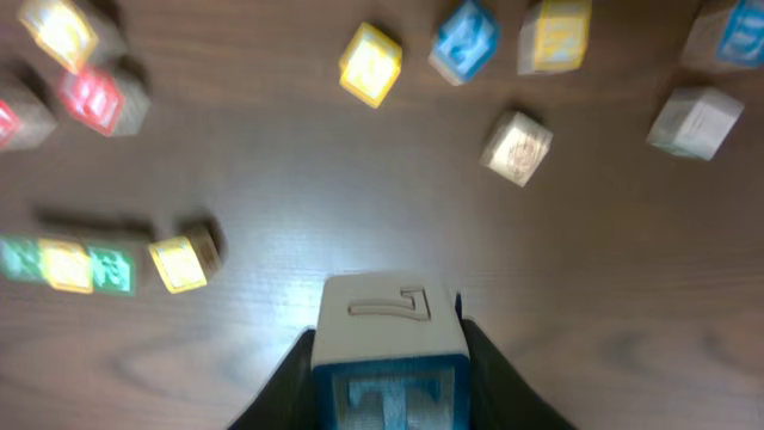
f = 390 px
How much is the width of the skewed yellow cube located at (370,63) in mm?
Side to side, the width of the skewed yellow cube located at (370,63) is about 34 millimetres.

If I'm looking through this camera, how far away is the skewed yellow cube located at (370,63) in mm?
The distance from the camera to the skewed yellow cube located at (370,63) is 233 millimetres.

